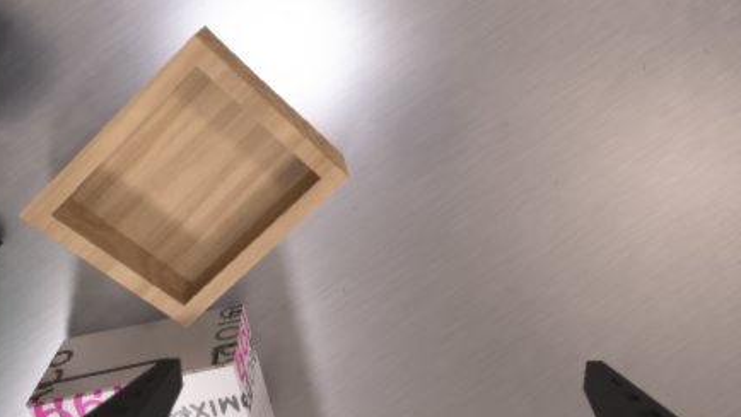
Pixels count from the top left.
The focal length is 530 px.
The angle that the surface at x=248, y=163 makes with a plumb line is 90°.
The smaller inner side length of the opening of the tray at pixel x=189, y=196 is 48 millimetres.
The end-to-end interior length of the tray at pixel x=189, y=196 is 61 millimetres.
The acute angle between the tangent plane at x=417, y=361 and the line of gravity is 90°.
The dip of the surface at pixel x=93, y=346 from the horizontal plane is 90°.
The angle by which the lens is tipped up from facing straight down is 28°.
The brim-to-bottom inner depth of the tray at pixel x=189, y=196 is 13 millimetres.
